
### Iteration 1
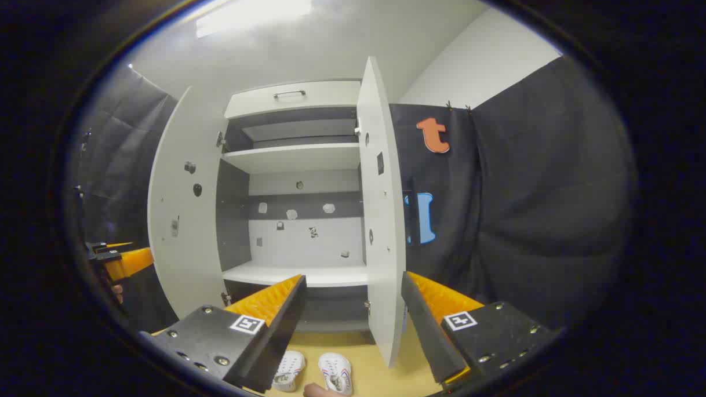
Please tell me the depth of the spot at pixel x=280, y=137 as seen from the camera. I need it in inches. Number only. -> 30.4
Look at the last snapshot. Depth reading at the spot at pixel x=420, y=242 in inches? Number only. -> 38.9
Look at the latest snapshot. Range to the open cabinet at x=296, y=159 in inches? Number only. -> 25.9

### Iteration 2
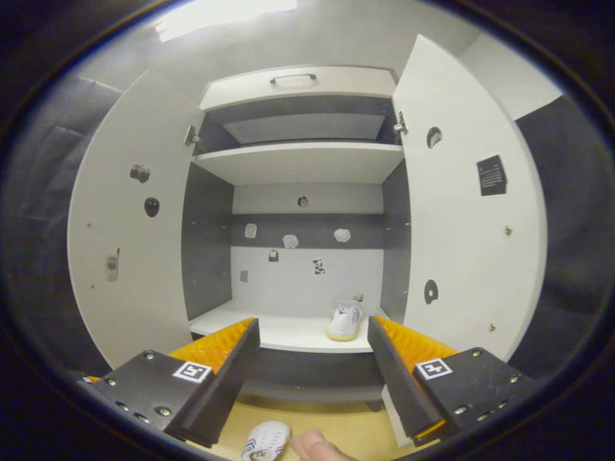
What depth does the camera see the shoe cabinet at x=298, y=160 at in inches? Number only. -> 18.8
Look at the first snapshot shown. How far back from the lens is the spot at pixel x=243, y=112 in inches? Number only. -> 21.3

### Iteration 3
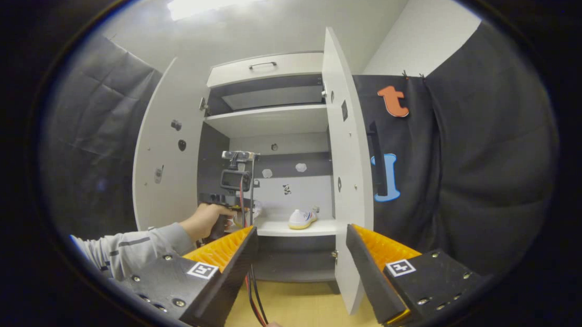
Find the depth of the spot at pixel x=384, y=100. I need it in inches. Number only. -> 37.7

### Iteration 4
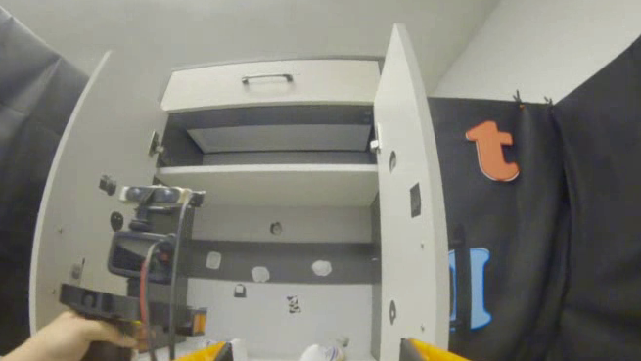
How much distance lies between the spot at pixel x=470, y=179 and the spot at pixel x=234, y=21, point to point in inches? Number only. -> 76.8
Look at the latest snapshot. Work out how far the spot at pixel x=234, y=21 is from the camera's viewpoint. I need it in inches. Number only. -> 76.5
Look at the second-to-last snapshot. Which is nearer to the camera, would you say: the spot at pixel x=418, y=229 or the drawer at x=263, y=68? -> drawer at x=263, y=68
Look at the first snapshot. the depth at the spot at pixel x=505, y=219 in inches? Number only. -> 30.1
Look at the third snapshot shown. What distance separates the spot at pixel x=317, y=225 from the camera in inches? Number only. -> 21.4
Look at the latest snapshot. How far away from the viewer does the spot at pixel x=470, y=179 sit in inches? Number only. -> 42.3
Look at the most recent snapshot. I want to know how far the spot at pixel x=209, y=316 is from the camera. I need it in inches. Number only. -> 29.1
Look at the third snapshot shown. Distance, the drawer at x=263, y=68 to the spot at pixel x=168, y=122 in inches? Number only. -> 18.3
